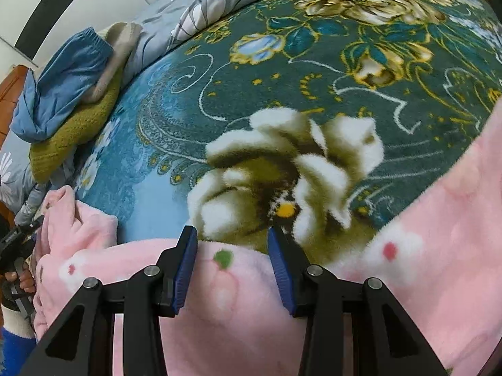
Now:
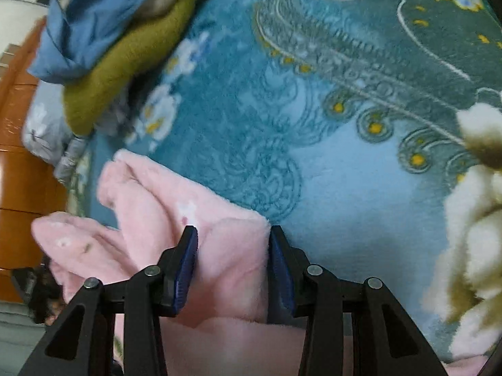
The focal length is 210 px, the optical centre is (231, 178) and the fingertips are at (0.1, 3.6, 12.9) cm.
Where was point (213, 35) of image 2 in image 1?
[121, 120]
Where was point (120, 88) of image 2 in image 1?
[68, 153]
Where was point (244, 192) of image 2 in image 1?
[115, 211]
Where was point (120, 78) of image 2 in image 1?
[68, 145]
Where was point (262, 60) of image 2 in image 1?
[134, 138]
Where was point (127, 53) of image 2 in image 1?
[73, 129]
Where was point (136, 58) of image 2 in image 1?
[78, 133]
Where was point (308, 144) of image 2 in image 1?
[139, 182]
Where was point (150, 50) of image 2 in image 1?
[87, 128]
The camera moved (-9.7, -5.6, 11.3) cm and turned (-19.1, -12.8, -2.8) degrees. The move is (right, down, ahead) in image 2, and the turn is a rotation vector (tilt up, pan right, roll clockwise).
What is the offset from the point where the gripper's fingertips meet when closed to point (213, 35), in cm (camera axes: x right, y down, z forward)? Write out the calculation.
In image 1: (121, 120)
Lens distortion: too large to triangulate
Estimated depth ≈ 20.2 cm
Right of the camera ≈ -2.1 cm
Down from the camera ≈ -16.7 cm
From the fingertips = (right, down, depth) - fingertips = (-2.1, -16.7, 20.2) - (0.1, 3.6, 12.9) = (-2.2, -20.3, 7.3) cm
If I closed now, would that point be between the fingertips? no
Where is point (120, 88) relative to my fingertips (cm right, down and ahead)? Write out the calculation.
In image 1: (68, 153)
Lens distortion: too large to triangulate
Estimated depth ≈ 24.8 cm
Right of the camera ≈ -15.7 cm
Down from the camera ≈ -12.7 cm
From the fingertips = (right, down, depth) - fingertips = (-15.7, -12.7, 24.8) - (0.1, 3.6, 12.9) = (-15.8, -16.3, 11.9) cm
If I closed now, would that point be between the fingertips? no
